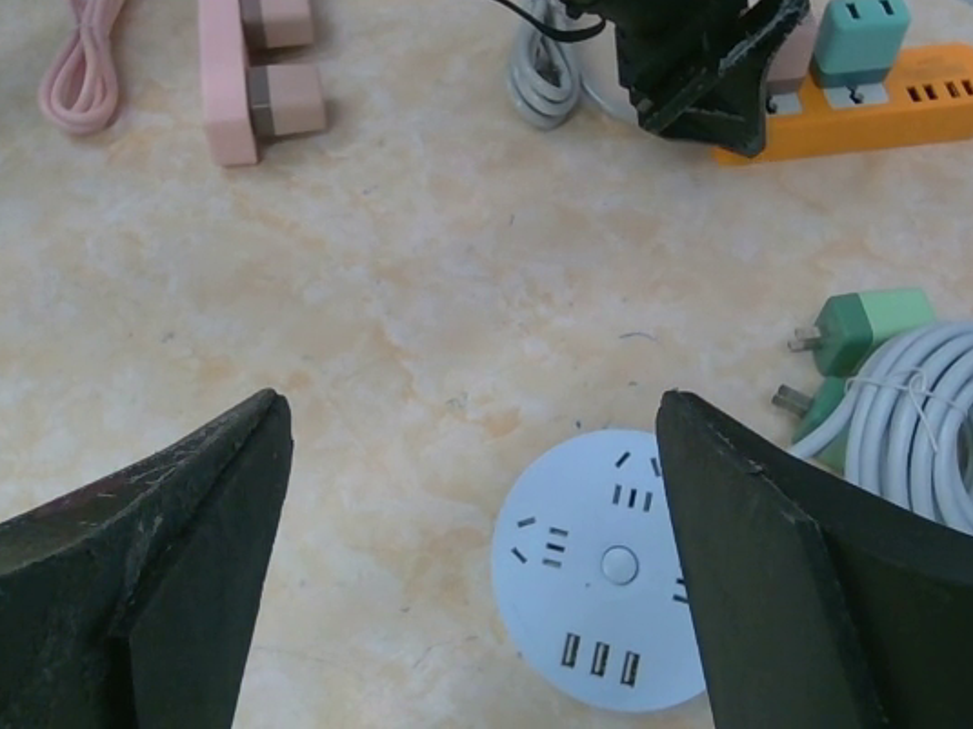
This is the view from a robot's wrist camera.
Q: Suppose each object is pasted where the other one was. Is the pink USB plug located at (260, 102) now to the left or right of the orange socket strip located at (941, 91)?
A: right
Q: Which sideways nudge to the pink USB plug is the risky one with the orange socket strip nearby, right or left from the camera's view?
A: right
